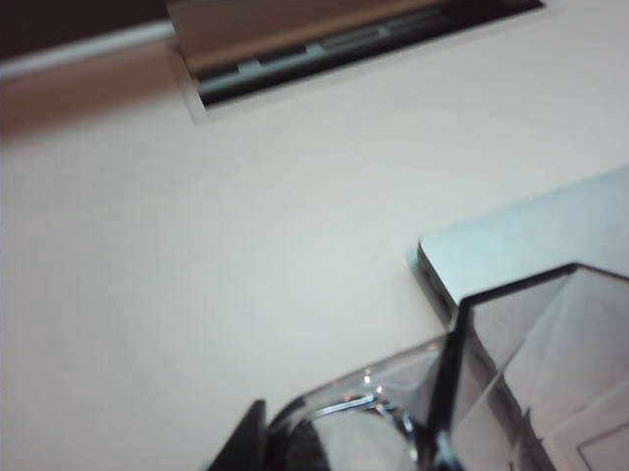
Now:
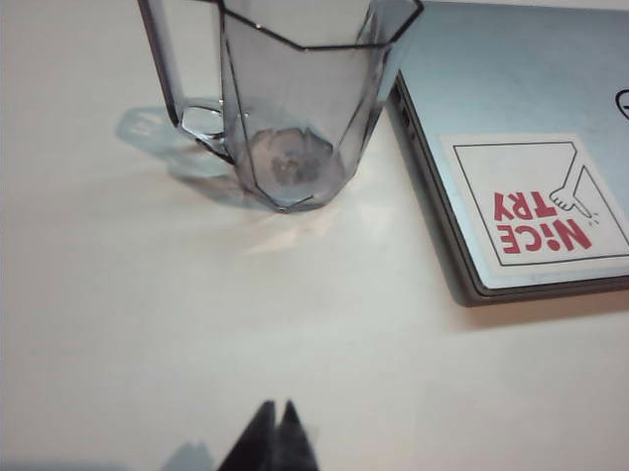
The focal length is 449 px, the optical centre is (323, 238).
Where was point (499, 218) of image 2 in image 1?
out of view
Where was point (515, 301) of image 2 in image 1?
out of view
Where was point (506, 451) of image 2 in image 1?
out of view
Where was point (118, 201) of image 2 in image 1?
out of view
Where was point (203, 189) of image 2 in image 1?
out of view
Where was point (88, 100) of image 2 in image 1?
out of view
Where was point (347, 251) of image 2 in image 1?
out of view
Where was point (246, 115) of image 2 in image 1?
out of view
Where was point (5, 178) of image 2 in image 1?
out of view
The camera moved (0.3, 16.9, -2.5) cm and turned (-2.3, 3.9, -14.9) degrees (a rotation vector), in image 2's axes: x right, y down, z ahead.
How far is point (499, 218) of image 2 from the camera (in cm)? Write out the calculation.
In image 1: out of view, so can't triangulate
Estimated depth ~ 23.0 cm
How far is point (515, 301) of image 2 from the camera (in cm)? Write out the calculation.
In image 1: out of view, so can't triangulate
Estimated depth ~ 22.8 cm
